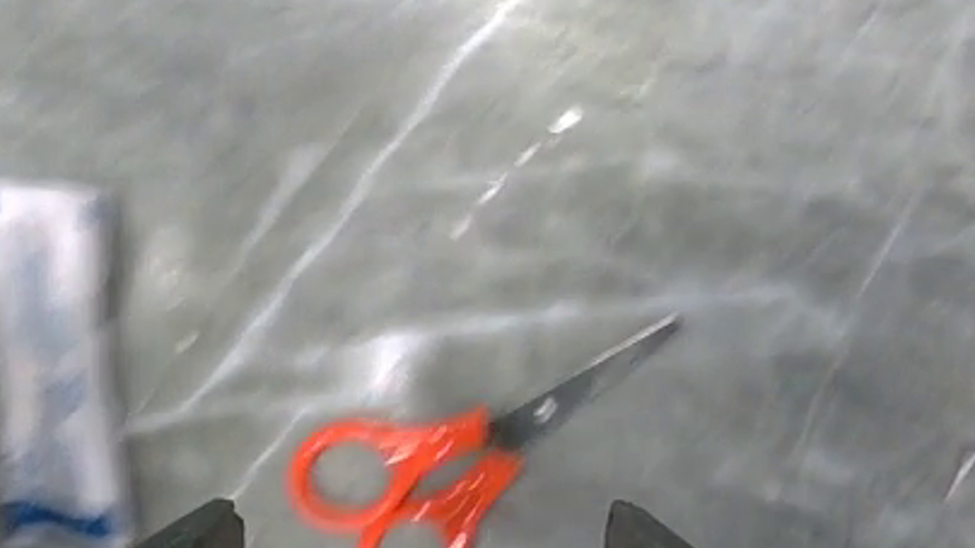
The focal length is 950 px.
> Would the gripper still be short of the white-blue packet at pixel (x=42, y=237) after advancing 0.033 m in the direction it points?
Yep
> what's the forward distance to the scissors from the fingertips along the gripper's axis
0.043 m
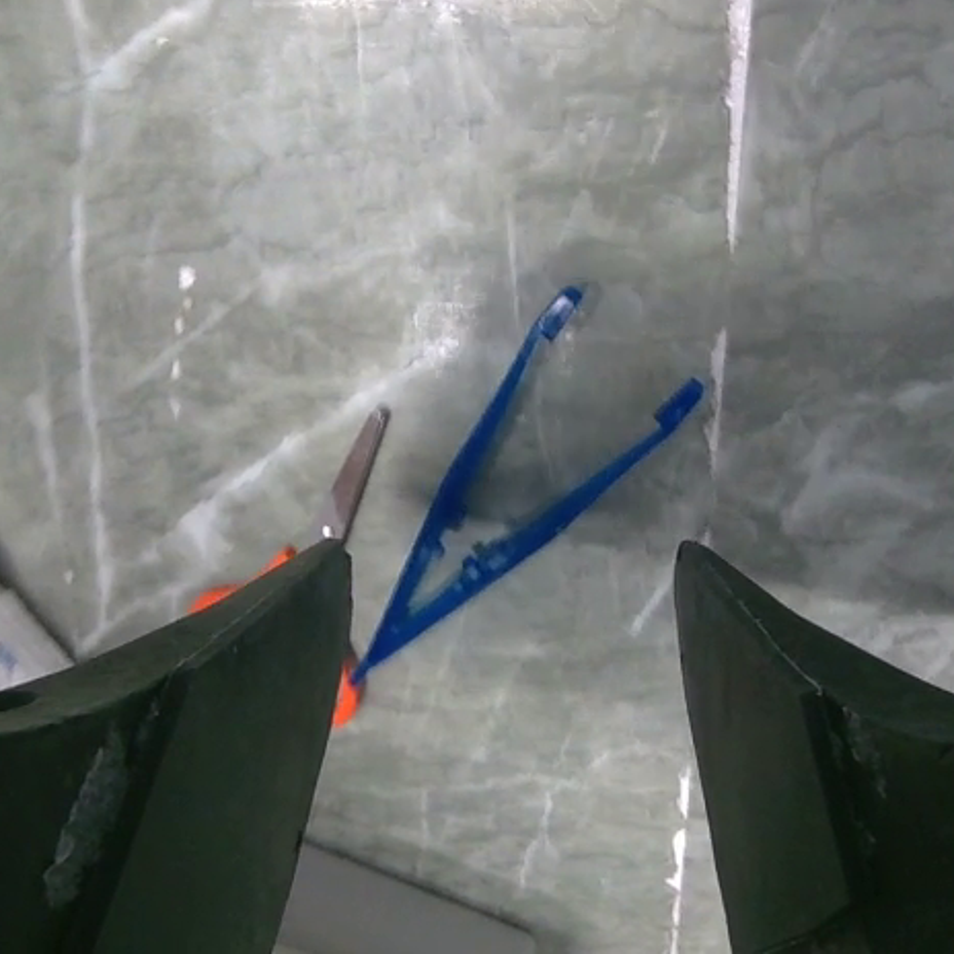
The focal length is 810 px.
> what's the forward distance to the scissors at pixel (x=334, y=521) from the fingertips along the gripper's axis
0.019 m
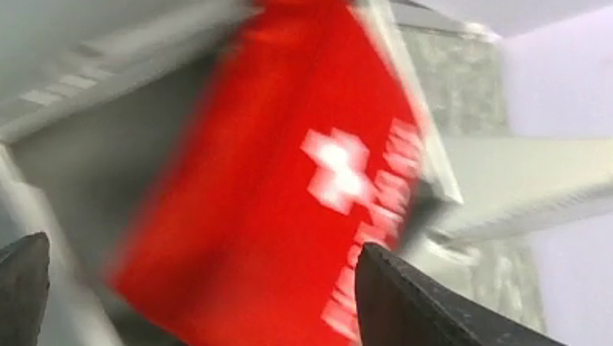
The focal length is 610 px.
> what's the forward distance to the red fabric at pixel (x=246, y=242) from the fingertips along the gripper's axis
0.042 m
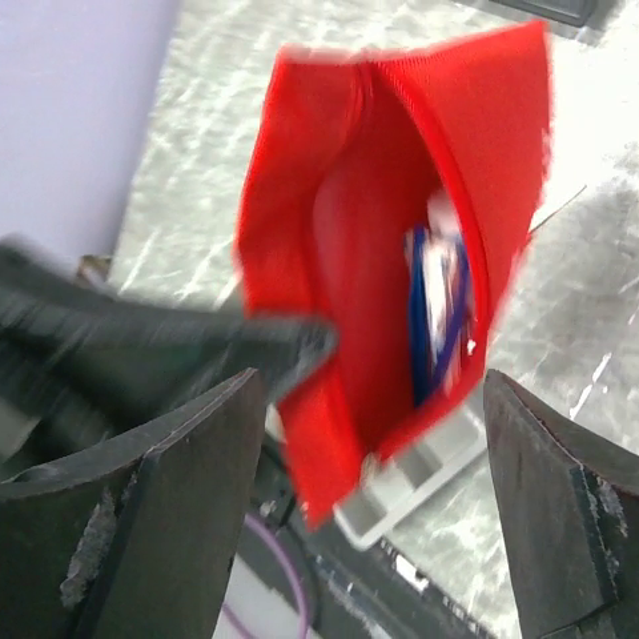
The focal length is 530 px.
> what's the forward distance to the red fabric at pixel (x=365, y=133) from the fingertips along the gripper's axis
0.070 m
